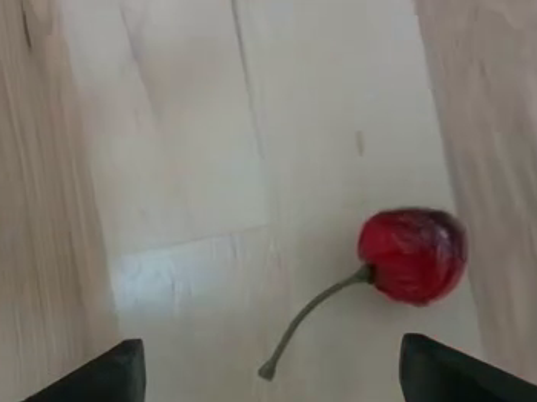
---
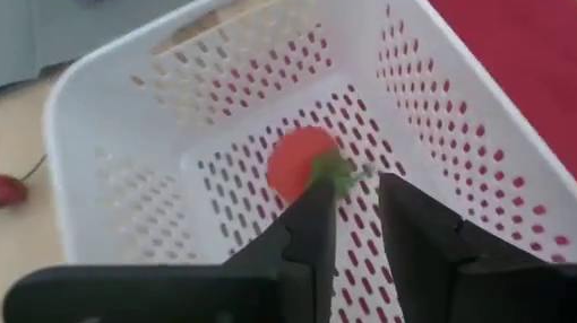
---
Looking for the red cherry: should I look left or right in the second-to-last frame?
Right.

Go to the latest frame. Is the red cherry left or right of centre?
Left.

